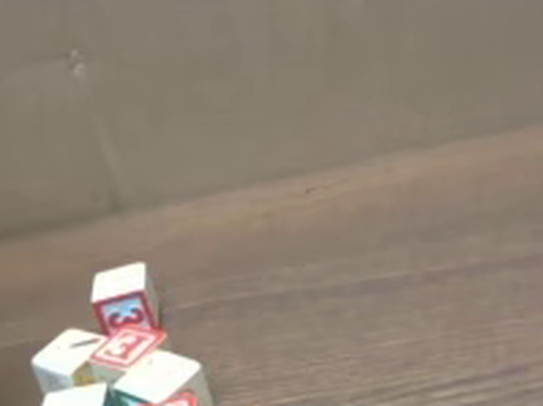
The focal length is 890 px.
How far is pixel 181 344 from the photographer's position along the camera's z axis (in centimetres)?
47.1

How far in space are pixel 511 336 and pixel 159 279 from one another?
8.56 inches

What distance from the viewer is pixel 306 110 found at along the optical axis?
2.014ft

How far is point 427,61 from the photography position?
598 millimetres

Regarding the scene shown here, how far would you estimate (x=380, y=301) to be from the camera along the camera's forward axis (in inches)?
18.29

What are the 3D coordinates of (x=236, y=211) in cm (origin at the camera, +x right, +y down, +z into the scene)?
(-2.6, 0.6, 60.5)

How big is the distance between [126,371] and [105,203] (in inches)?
10.22

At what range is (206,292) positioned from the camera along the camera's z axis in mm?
513

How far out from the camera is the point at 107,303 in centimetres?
47.4

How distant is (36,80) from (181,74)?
0.102 meters

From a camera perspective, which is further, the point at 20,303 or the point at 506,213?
the point at 20,303

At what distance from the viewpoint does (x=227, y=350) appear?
17.93 inches

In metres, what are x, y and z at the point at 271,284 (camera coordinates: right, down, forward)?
(-0.001, 0.046, 0.503)

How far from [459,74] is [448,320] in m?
0.219

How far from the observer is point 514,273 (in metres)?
0.461

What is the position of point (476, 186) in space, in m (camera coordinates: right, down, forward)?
(0.121, -0.009, 0.553)

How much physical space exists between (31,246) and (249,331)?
231 millimetres

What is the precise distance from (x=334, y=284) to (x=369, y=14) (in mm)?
194

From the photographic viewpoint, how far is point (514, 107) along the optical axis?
610 mm
